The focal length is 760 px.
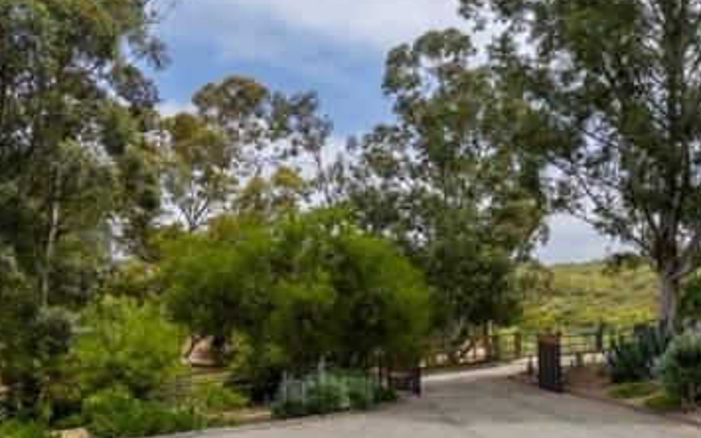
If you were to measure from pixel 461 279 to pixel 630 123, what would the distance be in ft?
46.0

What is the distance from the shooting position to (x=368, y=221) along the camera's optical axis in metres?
32.5

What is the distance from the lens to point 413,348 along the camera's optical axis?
59.8ft

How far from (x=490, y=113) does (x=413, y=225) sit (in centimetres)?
563

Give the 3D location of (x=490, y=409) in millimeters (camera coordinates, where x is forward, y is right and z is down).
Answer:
(15318, 2931, 3972)

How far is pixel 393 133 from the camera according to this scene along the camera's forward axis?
33.3 m

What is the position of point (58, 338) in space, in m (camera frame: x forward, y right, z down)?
(16.90, -5.87, 2.56)

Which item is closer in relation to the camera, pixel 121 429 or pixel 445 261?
pixel 121 429

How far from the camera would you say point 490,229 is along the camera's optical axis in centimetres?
3239

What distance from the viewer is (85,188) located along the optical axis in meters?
20.0

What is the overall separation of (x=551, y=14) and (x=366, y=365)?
10.7 meters

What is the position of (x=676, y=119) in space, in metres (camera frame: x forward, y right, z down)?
(18.46, 8.19, -2.53)

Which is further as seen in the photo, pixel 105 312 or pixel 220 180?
pixel 220 180

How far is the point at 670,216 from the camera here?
18.9 meters

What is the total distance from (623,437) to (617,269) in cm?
1234

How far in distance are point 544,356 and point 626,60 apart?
8308 millimetres

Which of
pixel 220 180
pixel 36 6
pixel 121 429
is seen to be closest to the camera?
pixel 121 429

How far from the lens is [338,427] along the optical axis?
12.6 metres

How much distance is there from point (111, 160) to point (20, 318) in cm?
458

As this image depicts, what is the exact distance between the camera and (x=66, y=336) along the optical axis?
16.9 metres

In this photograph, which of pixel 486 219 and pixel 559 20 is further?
pixel 486 219

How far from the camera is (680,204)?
1858 cm

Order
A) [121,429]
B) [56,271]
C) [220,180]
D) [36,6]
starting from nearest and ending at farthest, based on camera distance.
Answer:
[121,429] → [36,6] → [56,271] → [220,180]
